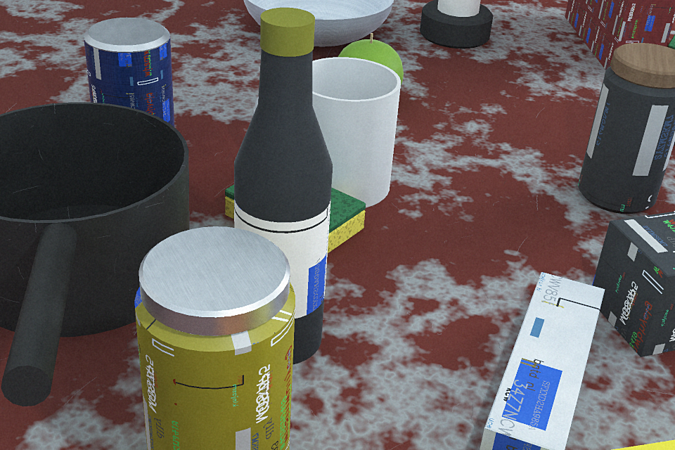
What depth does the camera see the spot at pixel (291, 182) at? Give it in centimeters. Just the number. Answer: 50.9
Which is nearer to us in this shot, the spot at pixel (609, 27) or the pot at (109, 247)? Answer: pot at (109, 247)
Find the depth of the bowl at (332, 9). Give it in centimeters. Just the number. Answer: 112.7
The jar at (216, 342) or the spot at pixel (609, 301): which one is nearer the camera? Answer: jar at (216, 342)
